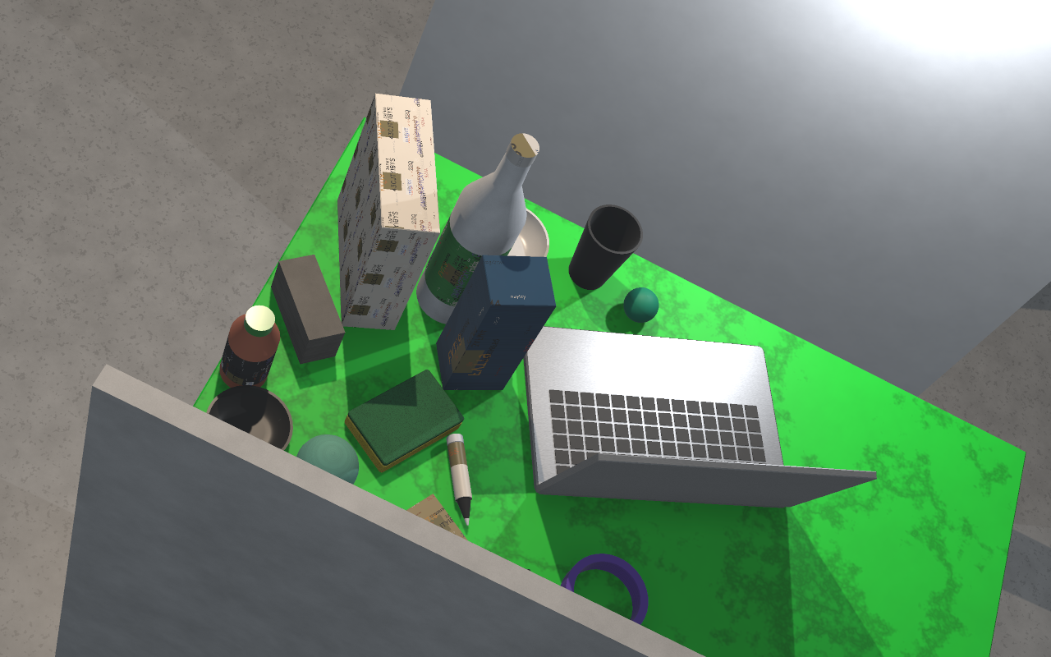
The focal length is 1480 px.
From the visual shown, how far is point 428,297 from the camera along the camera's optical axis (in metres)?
1.698

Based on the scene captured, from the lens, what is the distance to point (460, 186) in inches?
71.86

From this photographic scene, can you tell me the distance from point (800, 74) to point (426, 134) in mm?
629

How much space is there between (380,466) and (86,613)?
1.111 feet

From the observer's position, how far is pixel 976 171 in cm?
200.3

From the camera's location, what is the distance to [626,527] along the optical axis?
5.446 feet

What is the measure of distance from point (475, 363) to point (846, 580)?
19.78 inches

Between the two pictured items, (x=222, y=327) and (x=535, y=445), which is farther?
(x=222, y=327)

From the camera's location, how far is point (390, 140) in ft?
5.133

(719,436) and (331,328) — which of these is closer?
(331,328)

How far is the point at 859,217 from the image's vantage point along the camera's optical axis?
7.037 ft

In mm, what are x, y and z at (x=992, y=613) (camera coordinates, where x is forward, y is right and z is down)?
(1754, 551, 337)

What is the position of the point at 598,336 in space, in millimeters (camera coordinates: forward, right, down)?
(1762, 86, 9)

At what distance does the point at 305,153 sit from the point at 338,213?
42.90 inches

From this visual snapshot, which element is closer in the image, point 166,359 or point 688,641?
point 688,641

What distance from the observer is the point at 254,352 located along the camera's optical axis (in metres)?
1.530

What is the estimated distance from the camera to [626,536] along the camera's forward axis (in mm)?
1655
